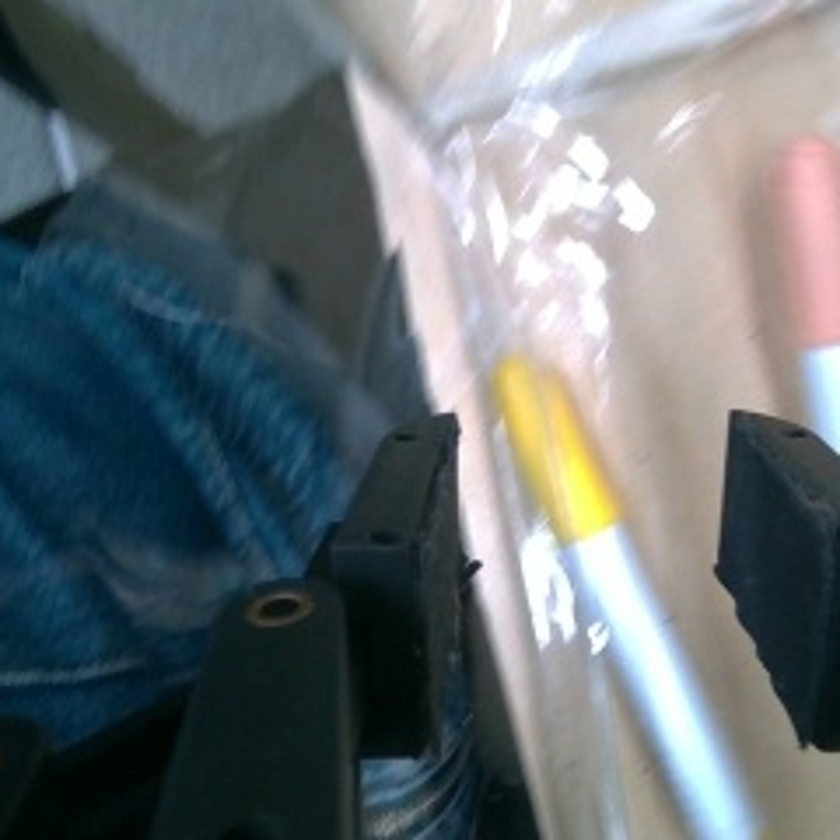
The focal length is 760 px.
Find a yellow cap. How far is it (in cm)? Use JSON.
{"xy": [547, 428], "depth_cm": 18.2}
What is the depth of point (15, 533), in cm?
18.4
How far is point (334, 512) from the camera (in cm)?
24.1
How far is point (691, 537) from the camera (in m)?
0.188
